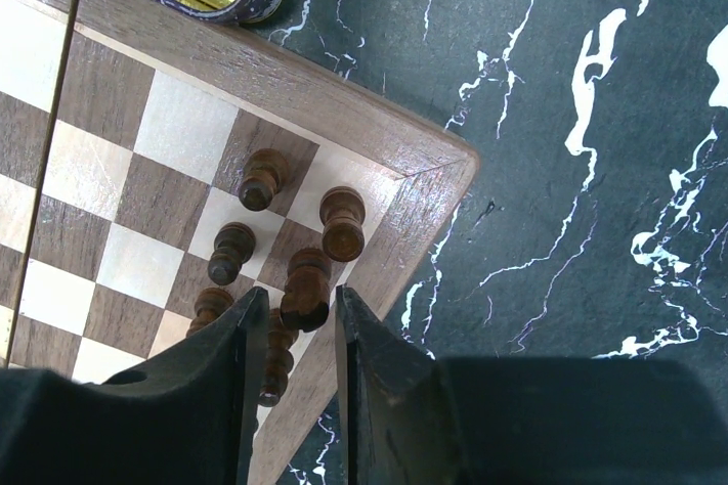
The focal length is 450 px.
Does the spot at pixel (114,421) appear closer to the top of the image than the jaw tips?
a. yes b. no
b

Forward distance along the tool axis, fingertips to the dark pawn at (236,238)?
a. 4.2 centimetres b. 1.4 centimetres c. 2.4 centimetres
c

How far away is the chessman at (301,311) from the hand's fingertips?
0.8 centimetres

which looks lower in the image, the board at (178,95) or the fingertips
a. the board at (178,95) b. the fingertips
b

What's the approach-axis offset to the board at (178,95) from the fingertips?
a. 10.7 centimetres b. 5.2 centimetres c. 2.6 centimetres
b

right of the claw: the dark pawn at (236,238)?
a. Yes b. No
b

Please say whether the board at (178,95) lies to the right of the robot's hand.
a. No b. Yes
a

